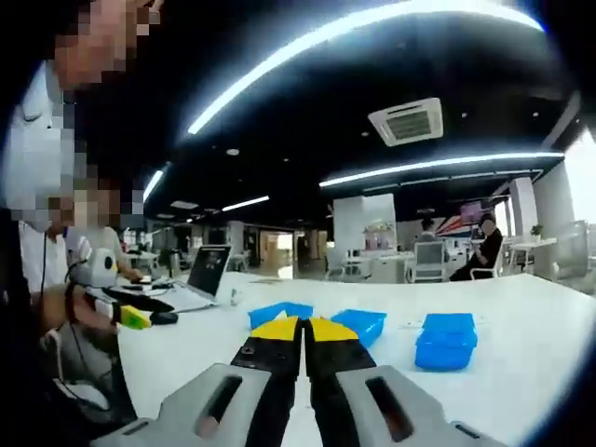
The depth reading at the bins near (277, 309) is 0.57 metres.
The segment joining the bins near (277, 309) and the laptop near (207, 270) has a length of 0.42 metres.
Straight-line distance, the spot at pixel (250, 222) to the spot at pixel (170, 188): 2.39 metres.
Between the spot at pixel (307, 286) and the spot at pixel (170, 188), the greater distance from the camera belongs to the spot at pixel (170, 188).
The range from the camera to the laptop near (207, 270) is 0.79 metres.
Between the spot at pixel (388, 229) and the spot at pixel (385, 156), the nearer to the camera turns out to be the spot at pixel (385, 156).
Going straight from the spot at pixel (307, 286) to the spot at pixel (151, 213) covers 5.72 metres.
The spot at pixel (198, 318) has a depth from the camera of 0.51 metres.
